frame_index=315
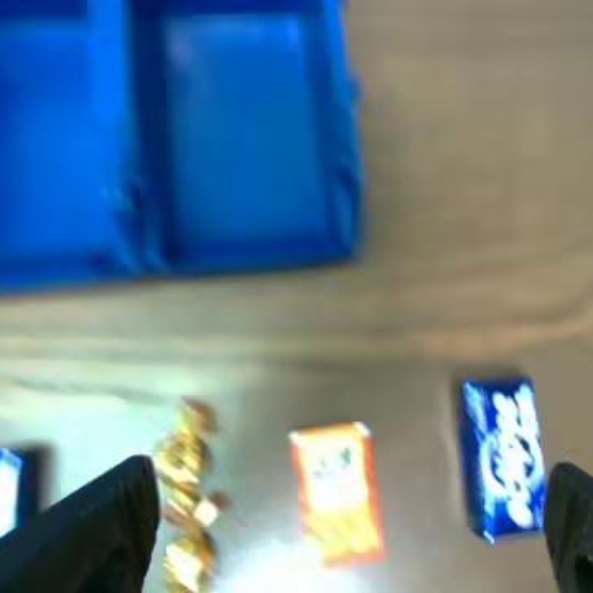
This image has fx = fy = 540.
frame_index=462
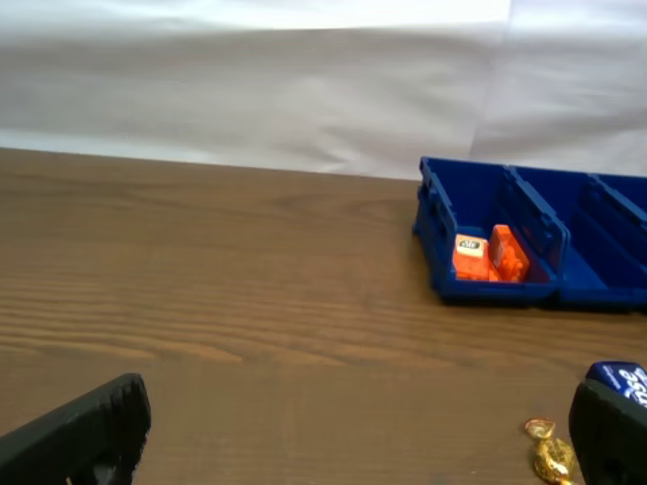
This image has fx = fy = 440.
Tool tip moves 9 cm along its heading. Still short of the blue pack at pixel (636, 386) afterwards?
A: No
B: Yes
B
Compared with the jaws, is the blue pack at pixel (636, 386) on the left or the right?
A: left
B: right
B
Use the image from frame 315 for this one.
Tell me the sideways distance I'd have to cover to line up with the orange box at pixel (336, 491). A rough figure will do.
Left: 1 cm.
